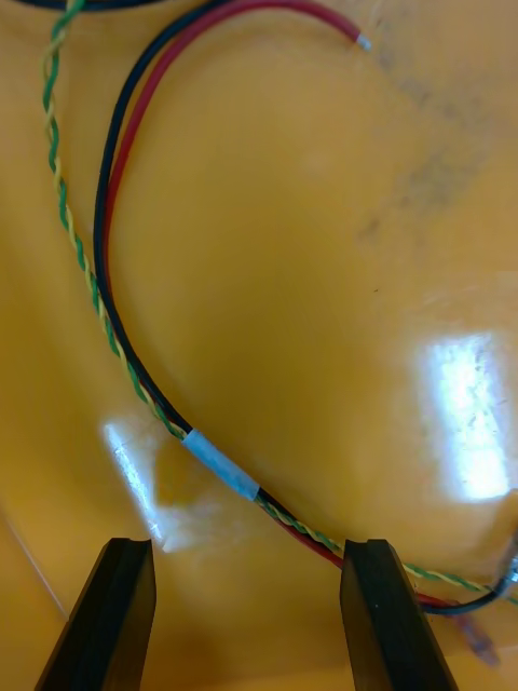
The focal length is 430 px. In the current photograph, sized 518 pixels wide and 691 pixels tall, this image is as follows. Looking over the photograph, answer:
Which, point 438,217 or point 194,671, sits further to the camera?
point 194,671

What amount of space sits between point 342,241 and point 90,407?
2.79 inches

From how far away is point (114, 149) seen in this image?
0.273ft

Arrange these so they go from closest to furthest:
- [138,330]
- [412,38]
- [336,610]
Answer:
[412,38]
[138,330]
[336,610]

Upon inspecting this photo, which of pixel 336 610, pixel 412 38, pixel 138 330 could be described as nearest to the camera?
pixel 412 38

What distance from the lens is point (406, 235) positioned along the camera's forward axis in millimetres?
85

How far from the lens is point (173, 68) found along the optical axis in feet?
0.255

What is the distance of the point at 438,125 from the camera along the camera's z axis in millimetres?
77

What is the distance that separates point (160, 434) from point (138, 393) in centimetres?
1.2

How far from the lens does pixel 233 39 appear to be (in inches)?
2.96

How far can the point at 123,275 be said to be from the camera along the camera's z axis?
0.092m

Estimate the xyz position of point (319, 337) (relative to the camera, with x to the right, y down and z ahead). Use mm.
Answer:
(15, -2, 93)

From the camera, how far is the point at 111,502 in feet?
0.375

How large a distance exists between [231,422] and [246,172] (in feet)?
0.183

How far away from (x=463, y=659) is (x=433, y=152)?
138 mm

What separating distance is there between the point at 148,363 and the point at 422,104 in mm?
76

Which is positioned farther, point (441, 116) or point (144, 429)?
point (144, 429)

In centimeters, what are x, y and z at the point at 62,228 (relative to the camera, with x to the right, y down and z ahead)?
(-4.0, -2.5, 9.0)

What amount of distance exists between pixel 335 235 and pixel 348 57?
0.031 meters

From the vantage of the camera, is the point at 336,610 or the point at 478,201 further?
the point at 336,610

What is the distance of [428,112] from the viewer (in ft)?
0.252

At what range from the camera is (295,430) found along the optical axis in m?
0.102

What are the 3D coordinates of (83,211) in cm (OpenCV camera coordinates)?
(-3.4, -2.8, 8.8)
